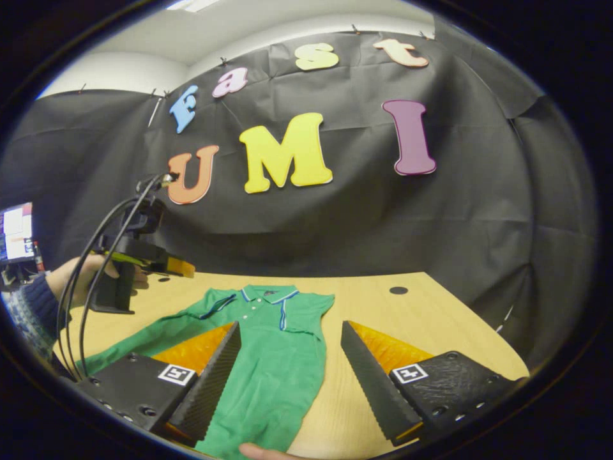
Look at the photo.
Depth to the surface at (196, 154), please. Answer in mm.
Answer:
805 mm
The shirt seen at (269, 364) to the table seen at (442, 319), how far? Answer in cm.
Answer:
36.9 cm
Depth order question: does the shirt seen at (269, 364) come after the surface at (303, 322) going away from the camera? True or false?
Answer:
false
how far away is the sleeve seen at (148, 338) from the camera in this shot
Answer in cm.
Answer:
28.0 cm
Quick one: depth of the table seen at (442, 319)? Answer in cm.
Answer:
33.5 cm
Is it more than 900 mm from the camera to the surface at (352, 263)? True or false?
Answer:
false
